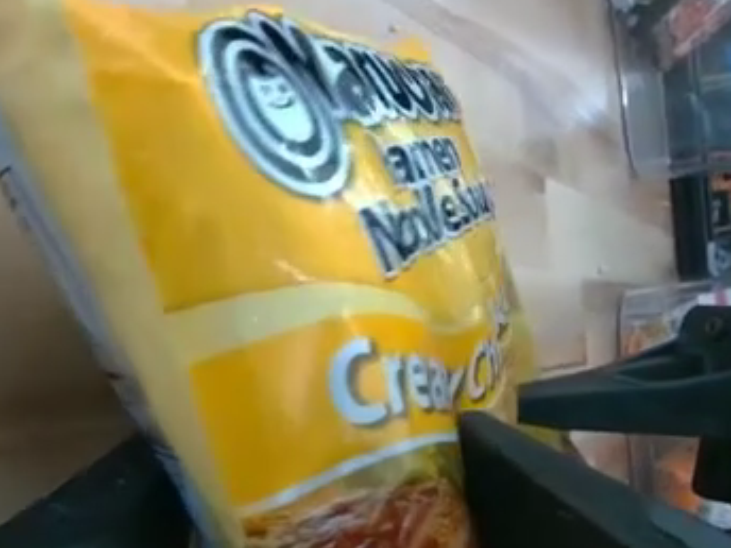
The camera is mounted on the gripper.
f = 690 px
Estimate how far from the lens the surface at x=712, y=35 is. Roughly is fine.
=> 46 centimeters
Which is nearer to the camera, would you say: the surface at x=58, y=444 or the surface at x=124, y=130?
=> the surface at x=124, y=130
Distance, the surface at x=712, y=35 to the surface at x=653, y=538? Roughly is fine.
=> 46 centimeters
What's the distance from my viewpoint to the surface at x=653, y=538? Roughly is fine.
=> 7 centimeters
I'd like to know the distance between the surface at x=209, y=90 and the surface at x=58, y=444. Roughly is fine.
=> 6 centimeters
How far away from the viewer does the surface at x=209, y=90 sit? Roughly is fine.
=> 7 centimeters
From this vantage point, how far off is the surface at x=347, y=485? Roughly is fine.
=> 8 centimeters
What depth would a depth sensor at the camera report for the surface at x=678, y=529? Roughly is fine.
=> 7 centimeters
